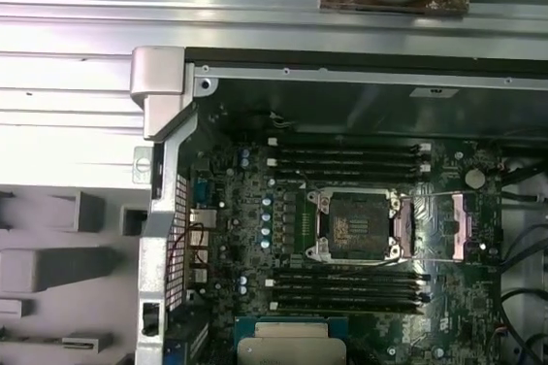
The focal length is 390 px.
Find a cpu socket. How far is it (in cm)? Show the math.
Pixel: (363, 225)
Endpoints: (317, 225), (414, 227)
Span in the image = sqrt((414 - 317)**2 + (227 - 225)**2) = 97 px
Real span ~ 9.6 cm
Distance from the camera = focal length * real span / span in the image = 390 * 9.6 / 97 = 38.6 cm
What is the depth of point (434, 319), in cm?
37.6
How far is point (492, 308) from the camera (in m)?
0.377
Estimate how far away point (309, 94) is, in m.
0.270
